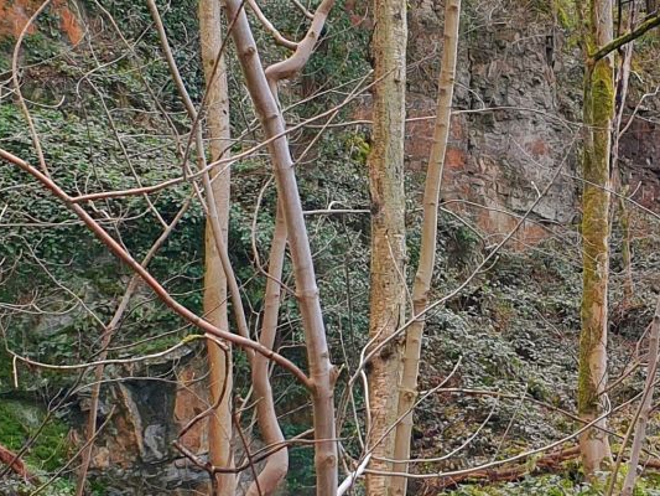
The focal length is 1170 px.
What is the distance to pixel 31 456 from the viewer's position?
27.7 ft

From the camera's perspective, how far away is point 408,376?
488cm

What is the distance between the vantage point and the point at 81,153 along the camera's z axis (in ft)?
29.6

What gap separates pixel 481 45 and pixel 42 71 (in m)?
5.48

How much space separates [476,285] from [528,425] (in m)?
1.82

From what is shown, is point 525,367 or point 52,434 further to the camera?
point 525,367

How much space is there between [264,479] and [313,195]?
6.62m

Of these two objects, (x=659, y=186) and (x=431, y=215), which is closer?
(x=431, y=215)

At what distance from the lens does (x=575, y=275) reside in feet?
41.8

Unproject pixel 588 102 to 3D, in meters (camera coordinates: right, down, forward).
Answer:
(1.65, -0.94, 7.40)

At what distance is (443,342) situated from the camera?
9.74 metres

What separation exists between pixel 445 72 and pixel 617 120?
3466 mm

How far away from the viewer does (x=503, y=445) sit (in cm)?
797

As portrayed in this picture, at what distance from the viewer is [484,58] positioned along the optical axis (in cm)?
1350

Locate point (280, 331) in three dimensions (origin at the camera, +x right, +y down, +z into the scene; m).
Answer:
(-0.31, 0.59, 8.63)

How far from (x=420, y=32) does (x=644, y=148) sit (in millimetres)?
4885

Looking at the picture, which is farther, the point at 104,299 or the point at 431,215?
the point at 104,299

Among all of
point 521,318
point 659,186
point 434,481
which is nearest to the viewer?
point 434,481

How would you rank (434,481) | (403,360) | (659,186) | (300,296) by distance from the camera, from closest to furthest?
(300,296), (403,360), (434,481), (659,186)

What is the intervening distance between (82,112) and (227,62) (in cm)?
210

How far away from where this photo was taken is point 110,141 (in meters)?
8.93

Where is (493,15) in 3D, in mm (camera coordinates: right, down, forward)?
(1875, -2673, 13461)

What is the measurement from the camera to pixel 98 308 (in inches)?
344
